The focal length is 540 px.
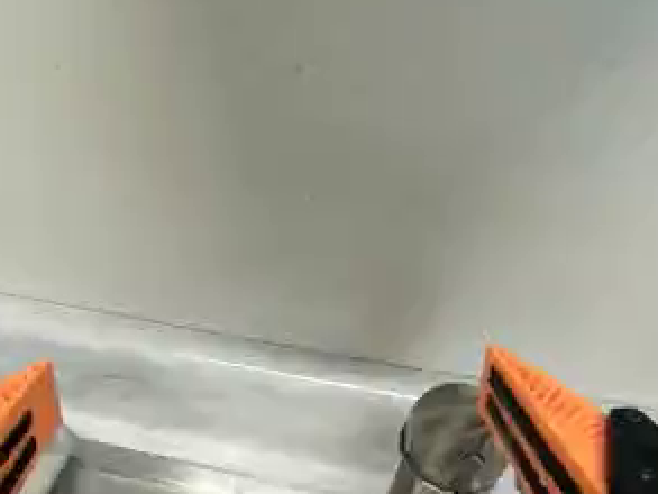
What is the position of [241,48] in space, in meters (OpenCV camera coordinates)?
(-0.044, -0.099, 0.264)

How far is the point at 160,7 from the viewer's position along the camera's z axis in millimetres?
255

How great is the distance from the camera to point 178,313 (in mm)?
385

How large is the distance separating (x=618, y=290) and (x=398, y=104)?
0.17m

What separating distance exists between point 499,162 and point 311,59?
110 mm

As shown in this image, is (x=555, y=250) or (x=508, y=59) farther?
(x=555, y=250)

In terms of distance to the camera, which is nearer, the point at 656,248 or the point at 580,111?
the point at 580,111

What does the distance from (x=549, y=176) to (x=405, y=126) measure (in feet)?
0.26

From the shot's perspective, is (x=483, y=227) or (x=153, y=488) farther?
(x=153, y=488)

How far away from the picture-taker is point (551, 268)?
0.33 m

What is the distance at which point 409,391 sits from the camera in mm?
382

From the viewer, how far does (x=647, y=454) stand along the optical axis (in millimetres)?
124

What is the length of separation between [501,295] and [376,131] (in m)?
0.13

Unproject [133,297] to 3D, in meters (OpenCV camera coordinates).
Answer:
(-0.144, 0.037, 0.380)

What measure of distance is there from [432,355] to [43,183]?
28.4 centimetres

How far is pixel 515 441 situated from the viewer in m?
0.16

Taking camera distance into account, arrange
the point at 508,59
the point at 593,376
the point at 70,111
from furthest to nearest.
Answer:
the point at 593,376, the point at 70,111, the point at 508,59

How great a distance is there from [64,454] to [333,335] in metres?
0.22

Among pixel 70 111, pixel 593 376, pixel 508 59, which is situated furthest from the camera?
pixel 593 376

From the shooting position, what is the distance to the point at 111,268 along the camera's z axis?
0.37 m

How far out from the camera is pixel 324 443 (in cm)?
40.8

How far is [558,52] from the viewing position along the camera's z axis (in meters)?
0.25

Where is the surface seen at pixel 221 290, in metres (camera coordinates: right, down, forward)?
(-0.075, 0.030, 0.366)
